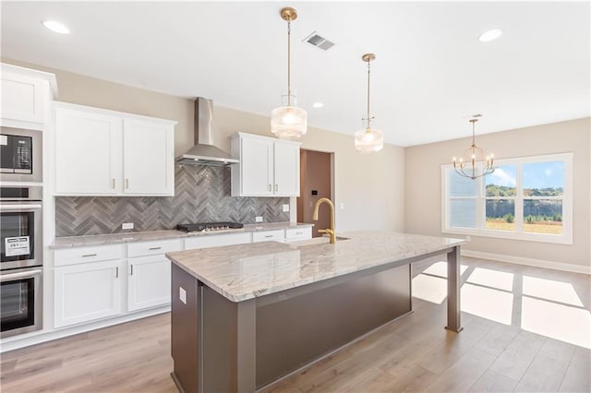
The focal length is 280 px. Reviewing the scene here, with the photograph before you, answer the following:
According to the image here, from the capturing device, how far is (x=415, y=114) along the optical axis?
466cm

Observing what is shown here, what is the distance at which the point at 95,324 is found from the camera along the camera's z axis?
286 cm

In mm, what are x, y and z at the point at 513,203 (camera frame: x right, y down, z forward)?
(4455, 141, 5688)

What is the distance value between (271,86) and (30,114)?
2378mm

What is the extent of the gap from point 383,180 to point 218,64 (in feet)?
16.7

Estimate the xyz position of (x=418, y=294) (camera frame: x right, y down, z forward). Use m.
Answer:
(1.69, 1.35, 3.81)

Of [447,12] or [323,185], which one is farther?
[323,185]

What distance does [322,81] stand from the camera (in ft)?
11.0

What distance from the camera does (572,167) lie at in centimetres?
496

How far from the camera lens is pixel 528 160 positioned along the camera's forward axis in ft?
17.9

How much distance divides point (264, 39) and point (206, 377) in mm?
2612

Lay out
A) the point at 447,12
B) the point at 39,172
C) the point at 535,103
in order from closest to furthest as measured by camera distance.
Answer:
the point at 447,12, the point at 39,172, the point at 535,103

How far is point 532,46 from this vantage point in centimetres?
256

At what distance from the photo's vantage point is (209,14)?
6.98ft

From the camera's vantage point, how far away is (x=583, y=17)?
7.06ft

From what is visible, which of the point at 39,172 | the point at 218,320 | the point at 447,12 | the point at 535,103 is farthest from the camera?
the point at 535,103

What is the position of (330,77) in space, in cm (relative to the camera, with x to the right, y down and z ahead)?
(40, -138, 325)

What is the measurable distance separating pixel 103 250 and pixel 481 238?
6866 millimetres

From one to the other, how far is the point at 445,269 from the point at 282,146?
358 cm

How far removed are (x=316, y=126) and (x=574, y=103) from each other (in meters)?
3.92

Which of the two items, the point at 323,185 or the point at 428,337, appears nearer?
the point at 428,337

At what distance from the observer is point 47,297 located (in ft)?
8.38

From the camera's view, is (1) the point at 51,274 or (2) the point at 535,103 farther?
(2) the point at 535,103
